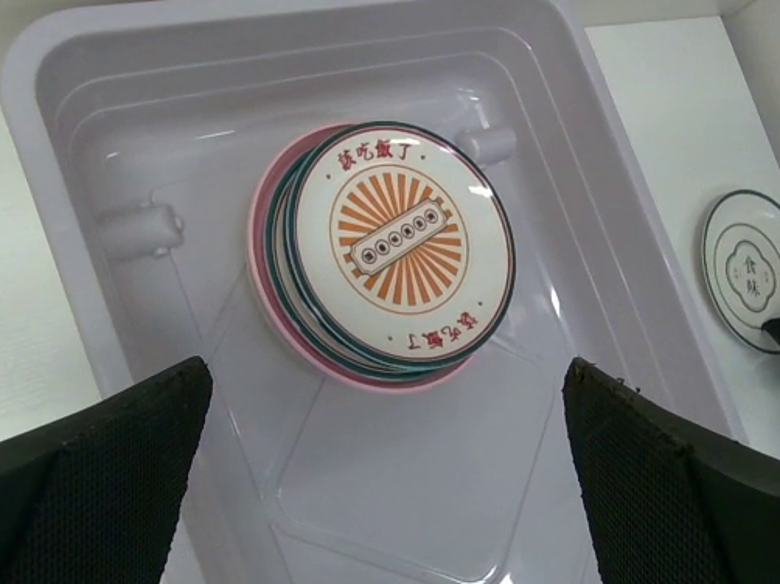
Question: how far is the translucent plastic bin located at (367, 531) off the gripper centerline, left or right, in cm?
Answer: 2.2 cm to the left

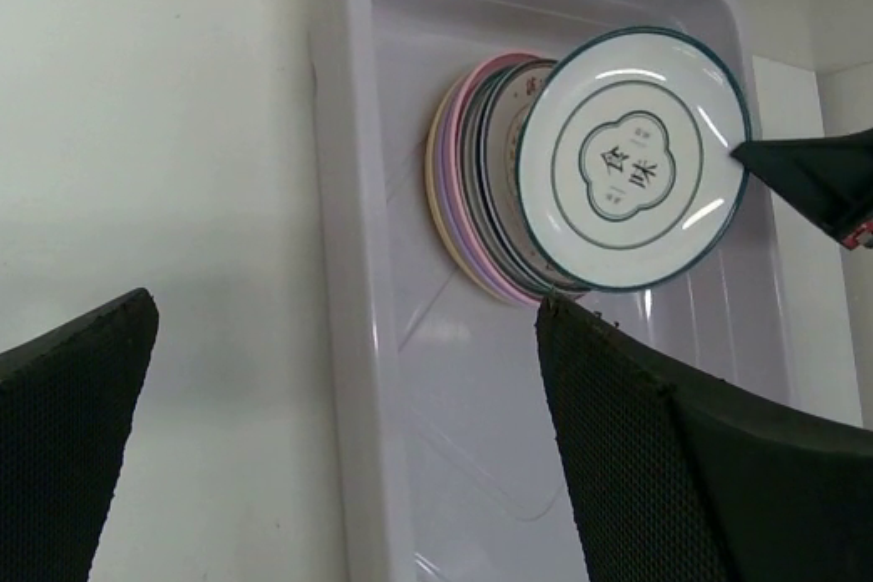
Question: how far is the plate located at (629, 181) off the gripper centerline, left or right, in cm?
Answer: 18.6 cm to the right

